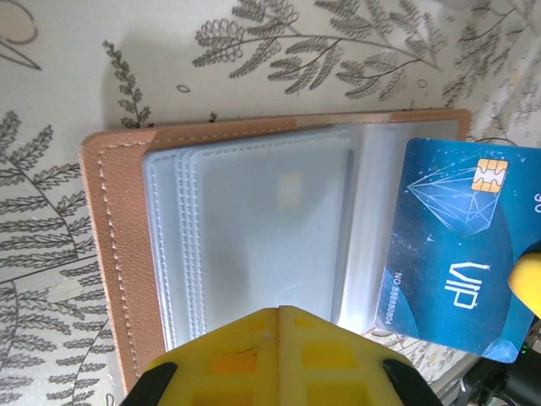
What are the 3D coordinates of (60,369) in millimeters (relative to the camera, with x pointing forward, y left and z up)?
(85, 56, -43)

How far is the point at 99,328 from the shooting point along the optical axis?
8.8 centimetres

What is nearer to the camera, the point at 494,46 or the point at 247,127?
the point at 247,127

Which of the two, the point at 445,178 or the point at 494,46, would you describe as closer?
the point at 445,178

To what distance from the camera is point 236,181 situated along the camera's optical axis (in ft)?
0.28

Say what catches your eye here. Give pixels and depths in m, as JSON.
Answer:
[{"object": "card holder", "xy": [119, 245], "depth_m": 0.077}, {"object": "counter", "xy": [68, 68], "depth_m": 0.066}, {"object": "blue card", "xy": [456, 255], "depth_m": 0.120}]

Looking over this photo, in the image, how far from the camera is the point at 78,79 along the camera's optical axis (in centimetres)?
6.8

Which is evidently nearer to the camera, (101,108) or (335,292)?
(101,108)

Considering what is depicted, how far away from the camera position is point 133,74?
0.241 ft

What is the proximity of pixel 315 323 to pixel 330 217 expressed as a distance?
4.1 centimetres

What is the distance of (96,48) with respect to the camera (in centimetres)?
6.8

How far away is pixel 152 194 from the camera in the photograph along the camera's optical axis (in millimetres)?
76

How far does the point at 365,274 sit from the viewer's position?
0.14 m

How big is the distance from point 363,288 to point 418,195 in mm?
45

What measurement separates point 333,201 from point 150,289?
0.202 ft

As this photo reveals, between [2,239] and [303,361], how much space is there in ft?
0.23

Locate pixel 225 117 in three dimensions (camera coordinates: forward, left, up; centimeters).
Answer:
(9.0, 1.3, 2.4)

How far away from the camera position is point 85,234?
79 millimetres
